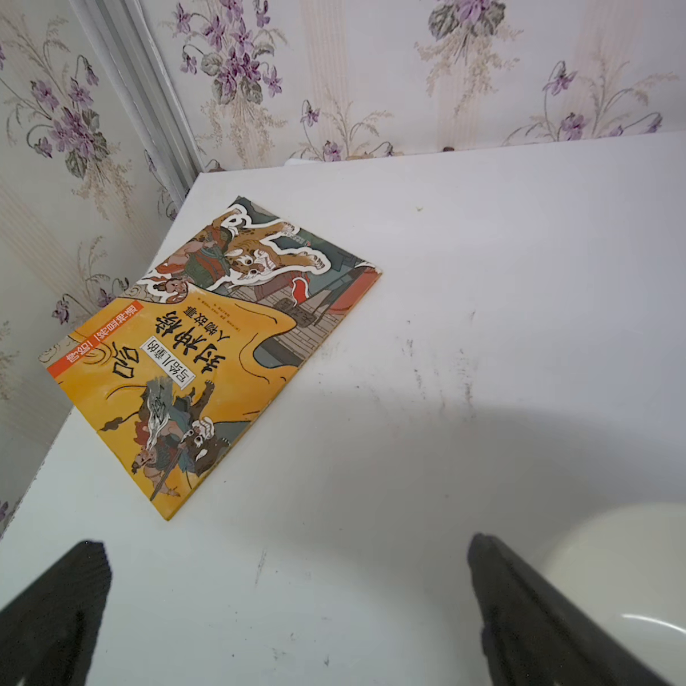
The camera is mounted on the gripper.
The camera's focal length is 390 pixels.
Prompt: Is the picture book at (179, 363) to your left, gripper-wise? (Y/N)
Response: Y

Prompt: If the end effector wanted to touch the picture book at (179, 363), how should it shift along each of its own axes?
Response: left: 8.4cm / down: 6.2cm / forward: 19.4cm

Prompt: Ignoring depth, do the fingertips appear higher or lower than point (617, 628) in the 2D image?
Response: higher

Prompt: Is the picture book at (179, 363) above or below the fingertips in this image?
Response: above

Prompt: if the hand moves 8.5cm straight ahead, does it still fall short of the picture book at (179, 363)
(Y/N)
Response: Y

